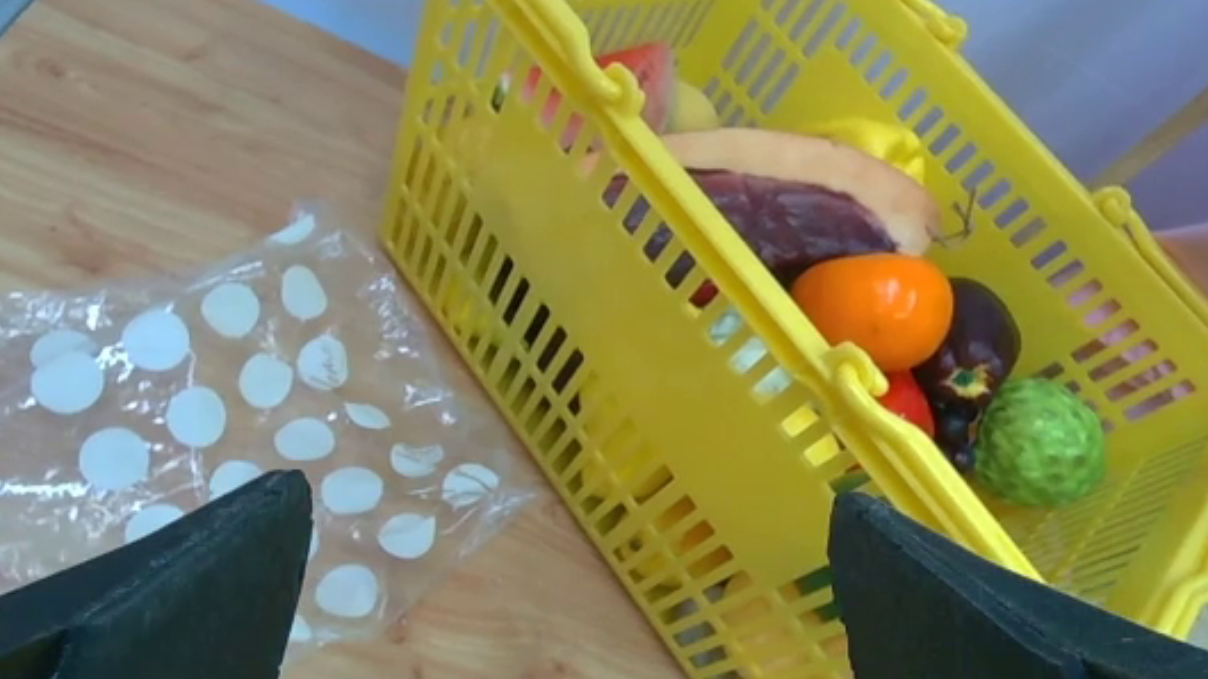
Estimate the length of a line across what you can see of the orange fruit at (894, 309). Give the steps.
Physical size ≈ 7.7 cm
Opposite edges: (815, 266), (945, 337)
Size in pixels = √((945 − 815)² + (337 − 266)²) = 148 px
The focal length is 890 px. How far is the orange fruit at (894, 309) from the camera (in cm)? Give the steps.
Distance from the camera = focal length × physical size / size in pixels = 890 × 7.7 / 148 = 46.3 cm
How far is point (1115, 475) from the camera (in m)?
0.530
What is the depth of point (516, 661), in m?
0.468
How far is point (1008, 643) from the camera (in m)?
0.088
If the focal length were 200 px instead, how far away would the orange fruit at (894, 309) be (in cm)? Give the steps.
Distance from the camera = focal length × physical size / size in pixels = 200 × 7.7 / 148 = 10.4 cm
